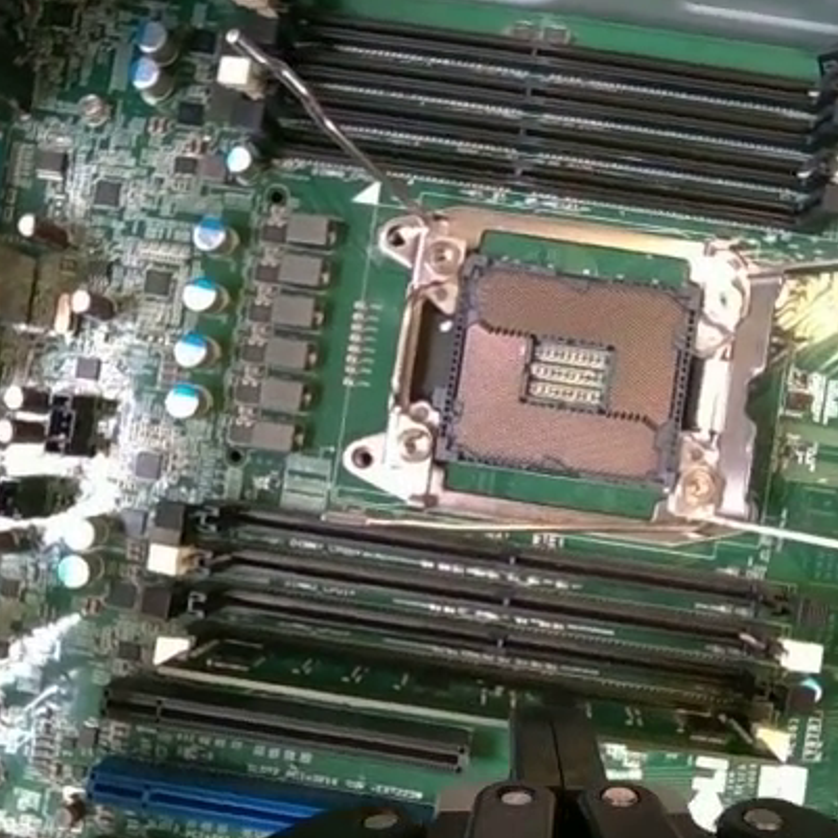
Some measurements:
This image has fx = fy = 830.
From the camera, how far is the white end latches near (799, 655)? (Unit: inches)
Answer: 7.3 inches
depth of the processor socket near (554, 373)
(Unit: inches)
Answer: 8.1 inches
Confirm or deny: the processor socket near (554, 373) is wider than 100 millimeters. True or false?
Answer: False
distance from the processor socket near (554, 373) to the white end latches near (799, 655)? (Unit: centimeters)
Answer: 8.7 centimeters
